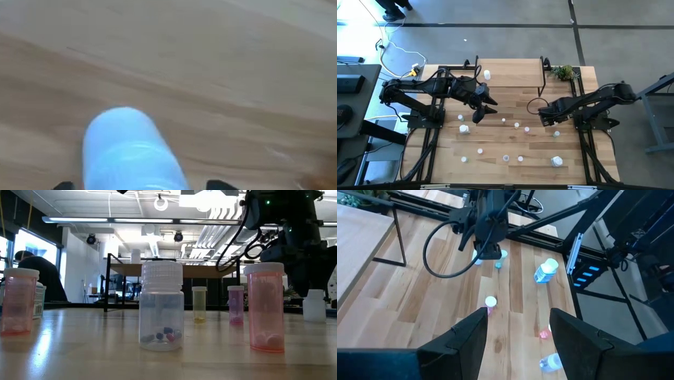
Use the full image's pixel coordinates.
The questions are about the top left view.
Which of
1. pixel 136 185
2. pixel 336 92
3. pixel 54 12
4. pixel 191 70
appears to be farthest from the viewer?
pixel 336 92

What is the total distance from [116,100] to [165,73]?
0.077 ft

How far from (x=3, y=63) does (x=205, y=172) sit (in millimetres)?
103

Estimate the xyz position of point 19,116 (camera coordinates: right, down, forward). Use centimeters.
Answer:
(-6.2, 0.9, 14.1)

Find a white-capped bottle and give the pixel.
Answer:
(134, 188)

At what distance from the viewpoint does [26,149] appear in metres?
0.145

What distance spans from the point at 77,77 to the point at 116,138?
0.036 meters

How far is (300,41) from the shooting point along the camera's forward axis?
164mm

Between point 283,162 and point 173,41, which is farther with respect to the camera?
point 283,162

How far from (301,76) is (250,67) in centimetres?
2.5

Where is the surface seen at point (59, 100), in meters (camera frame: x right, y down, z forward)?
(-0.046, 0.002, 0.143)

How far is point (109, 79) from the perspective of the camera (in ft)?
0.481

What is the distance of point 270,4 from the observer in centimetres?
15.6

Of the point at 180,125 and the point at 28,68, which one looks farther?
the point at 180,125

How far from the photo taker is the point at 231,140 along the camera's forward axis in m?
0.169

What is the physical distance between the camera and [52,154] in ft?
0.487

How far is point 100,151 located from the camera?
4.63 inches

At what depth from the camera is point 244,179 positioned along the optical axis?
0.177 m
